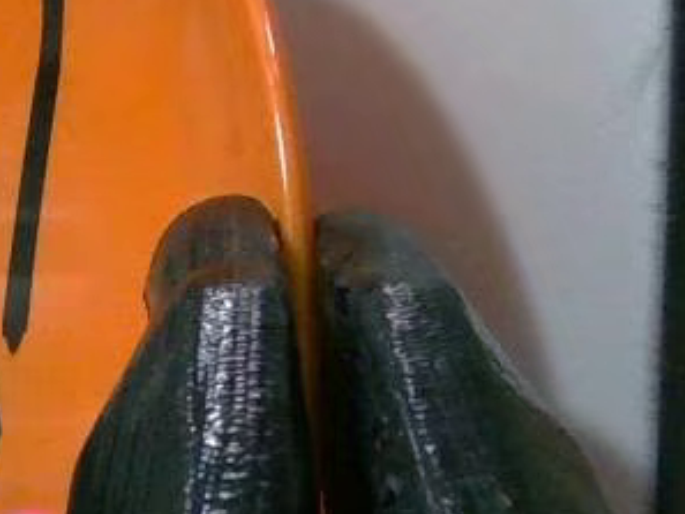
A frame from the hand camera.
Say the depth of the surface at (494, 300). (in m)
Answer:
0.113 m
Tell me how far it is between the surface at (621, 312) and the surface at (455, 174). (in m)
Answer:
0.029 m
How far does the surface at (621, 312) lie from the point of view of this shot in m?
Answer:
0.101 m
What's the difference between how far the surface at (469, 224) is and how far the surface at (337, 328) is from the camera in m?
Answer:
0.045 m
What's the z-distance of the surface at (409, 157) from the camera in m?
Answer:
0.128 m
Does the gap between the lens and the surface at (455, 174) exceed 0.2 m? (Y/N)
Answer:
N
